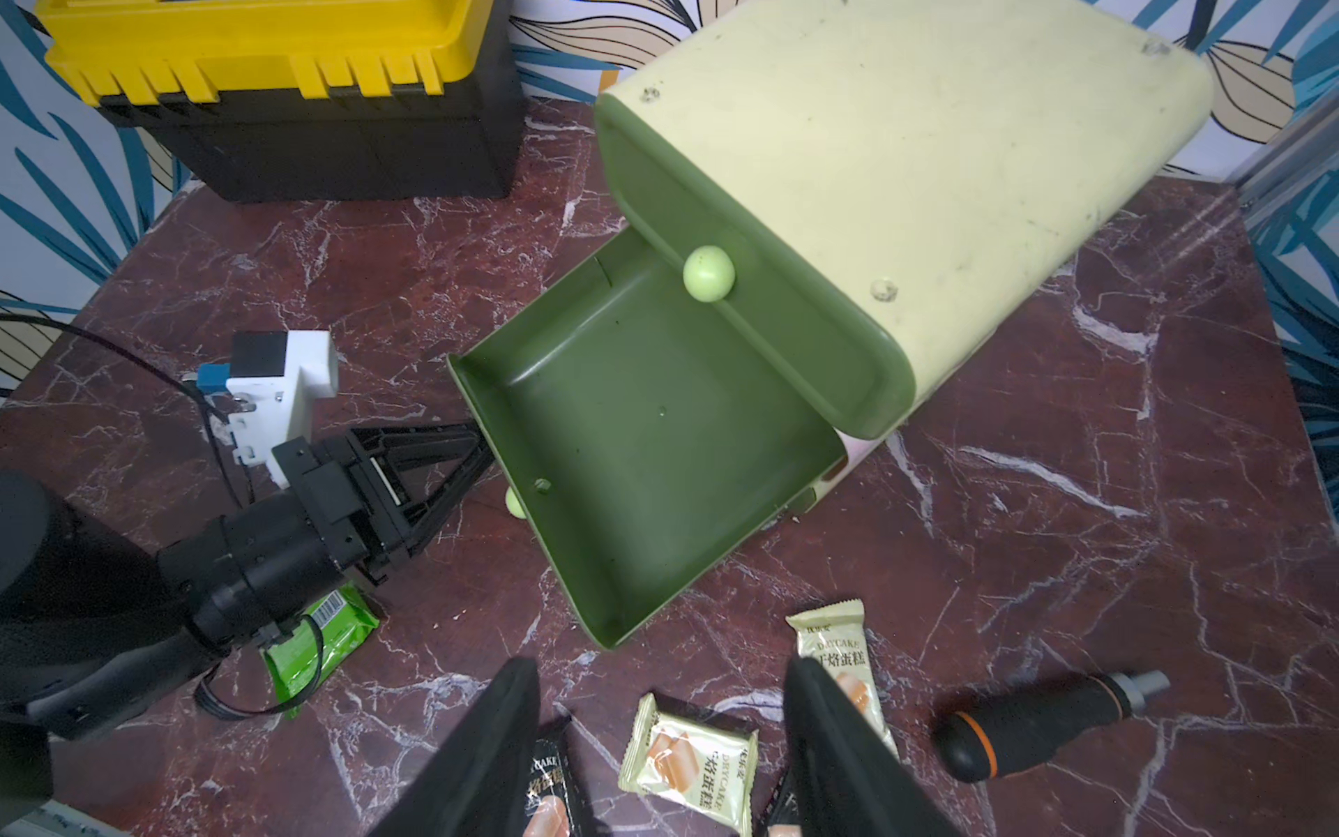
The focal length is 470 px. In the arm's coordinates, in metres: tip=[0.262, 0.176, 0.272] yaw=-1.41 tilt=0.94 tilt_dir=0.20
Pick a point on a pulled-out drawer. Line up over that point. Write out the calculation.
Pulled-out drawer: at (637, 435)
Spot straight below the gripper: (680, 675)
Offset right in the image: about -0.029 m
Offset up in the image: about 0.139 m
Image right, in the arm's axes = (cos(yaw), sin(yaw)) = (cos(-1.41), sin(-1.41)) = (0.160, -0.987)
Image up, in the arm's axes = (-sin(yaw), cos(yaw)) = (0.987, 0.160)
Move = offset right * image right + offset up * image up = -0.029 * (0.160, -0.987) + 0.139 * (0.987, 0.160) = (0.133, 0.051) m
Goal = tip + move = (0.262, 0.176) + (0.133, 0.051) = (0.395, 0.227) m
Length of the move = sqrt(0.133^2 + 0.051^2) = 0.142 m
Already lined up (within 0.02 m)? 0.142 >= 0.02, so no
